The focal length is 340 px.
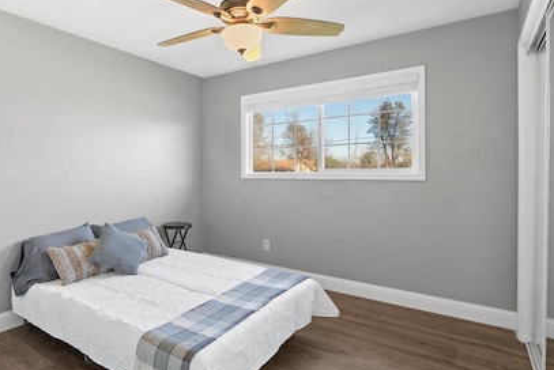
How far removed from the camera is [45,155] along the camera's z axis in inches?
110

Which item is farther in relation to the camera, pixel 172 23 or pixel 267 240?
pixel 267 240

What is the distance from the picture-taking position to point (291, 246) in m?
4.05

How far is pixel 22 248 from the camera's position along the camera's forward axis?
2.62 m

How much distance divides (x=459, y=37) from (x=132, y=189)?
3471 millimetres

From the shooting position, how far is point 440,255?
3383 millimetres

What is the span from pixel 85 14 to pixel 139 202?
197cm

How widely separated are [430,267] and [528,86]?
165 centimetres

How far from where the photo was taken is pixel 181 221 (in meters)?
4.36

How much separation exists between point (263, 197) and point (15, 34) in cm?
297

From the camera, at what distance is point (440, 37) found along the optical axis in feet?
10.9

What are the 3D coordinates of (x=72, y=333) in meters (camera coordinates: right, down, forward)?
(-1.36, 0.99, 2.12)

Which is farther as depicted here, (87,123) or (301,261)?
(301,261)

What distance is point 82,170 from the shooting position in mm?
3125

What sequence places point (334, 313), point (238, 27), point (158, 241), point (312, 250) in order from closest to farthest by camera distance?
1. point (238, 27)
2. point (334, 313)
3. point (158, 241)
4. point (312, 250)

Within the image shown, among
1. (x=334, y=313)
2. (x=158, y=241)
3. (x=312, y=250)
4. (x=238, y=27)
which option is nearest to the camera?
(x=238, y=27)

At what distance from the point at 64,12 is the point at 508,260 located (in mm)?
4175

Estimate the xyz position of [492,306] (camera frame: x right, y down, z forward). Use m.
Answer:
(1.74, 1.01, 3.21)

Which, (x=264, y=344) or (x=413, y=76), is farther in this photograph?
(x=413, y=76)

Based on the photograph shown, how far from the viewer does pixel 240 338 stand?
6.29 ft

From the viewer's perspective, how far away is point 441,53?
331cm

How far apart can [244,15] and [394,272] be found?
2726mm

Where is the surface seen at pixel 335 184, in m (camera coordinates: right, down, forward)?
(0.58, -0.01, 3.81)
